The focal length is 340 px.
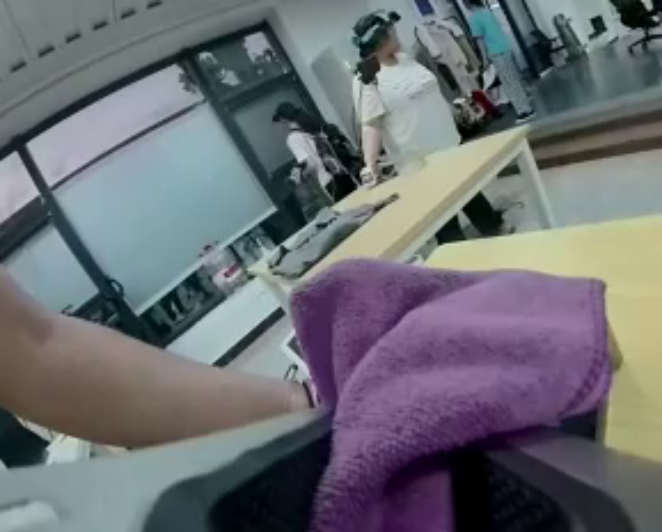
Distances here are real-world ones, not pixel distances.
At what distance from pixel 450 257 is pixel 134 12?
325.0 cm

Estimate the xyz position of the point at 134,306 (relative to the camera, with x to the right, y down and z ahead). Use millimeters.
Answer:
(-1715, 353, 2910)

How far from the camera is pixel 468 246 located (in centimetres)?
66.0

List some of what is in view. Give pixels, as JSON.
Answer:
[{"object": "purple cloth", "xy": [438, 354]}]

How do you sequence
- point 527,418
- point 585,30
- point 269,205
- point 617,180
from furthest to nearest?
1. point 585,30
2. point 269,205
3. point 617,180
4. point 527,418

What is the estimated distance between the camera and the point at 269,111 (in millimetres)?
3324

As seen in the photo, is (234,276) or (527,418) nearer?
(527,418)

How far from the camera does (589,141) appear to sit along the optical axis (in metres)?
2.210

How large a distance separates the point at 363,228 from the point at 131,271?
2539 millimetres

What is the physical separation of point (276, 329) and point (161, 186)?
160.6 centimetres

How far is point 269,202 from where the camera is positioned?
3403 millimetres

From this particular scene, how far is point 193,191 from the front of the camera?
309.5 cm

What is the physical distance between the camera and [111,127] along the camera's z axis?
2.754 meters

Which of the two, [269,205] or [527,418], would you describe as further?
[269,205]

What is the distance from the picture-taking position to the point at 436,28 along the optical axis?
356.4 cm

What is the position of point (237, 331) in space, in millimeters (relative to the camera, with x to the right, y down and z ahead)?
(-832, 574, 3067)

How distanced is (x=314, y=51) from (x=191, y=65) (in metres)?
1.210

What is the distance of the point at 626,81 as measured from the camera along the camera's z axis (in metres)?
2.436
